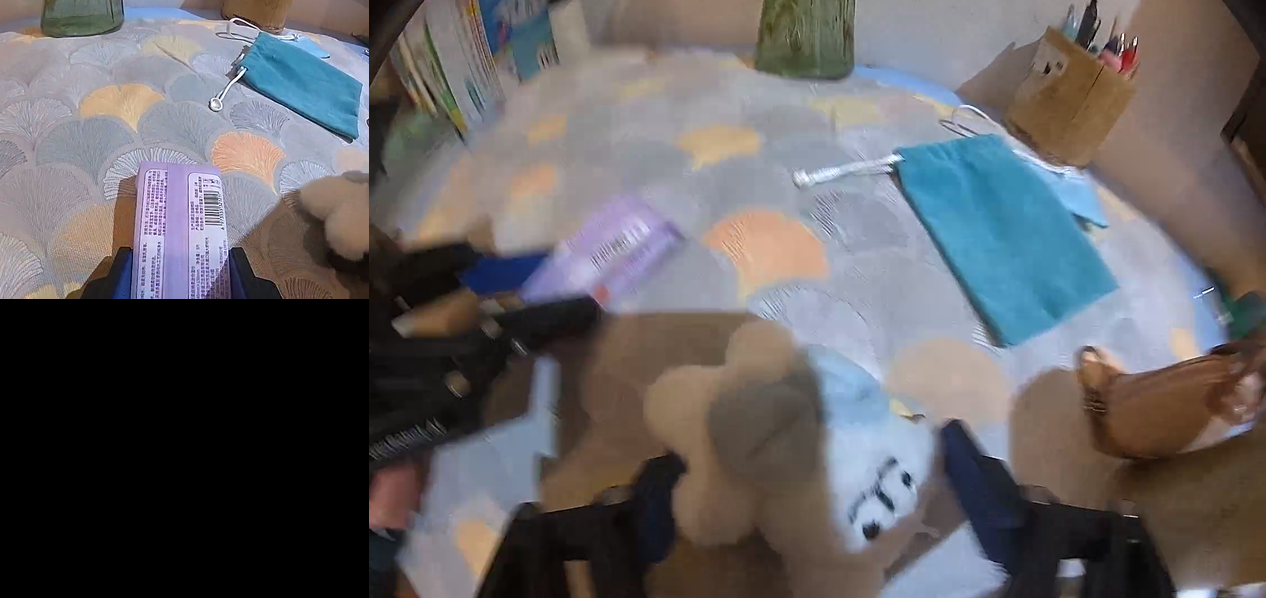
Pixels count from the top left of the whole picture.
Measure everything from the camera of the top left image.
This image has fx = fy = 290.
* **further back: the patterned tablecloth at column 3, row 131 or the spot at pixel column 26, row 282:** the patterned tablecloth at column 3, row 131
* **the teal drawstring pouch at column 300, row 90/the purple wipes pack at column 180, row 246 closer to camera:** the purple wipes pack
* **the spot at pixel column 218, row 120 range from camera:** 7.9 in
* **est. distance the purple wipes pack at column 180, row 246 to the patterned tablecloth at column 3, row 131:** 5.2 in
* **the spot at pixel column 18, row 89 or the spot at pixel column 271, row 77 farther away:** the spot at pixel column 271, row 77
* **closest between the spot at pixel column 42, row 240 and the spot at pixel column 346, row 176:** the spot at pixel column 42, row 240
